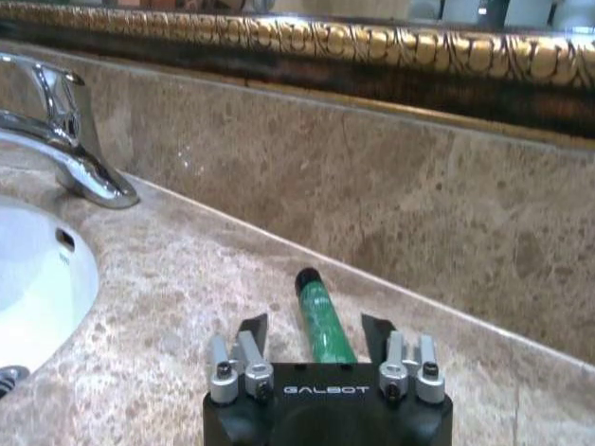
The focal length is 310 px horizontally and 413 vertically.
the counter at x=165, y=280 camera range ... 11 inches
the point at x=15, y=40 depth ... 22 inches
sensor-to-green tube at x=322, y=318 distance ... 9 inches
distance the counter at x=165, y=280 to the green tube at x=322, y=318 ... 6 inches
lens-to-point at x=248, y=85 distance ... 14 inches
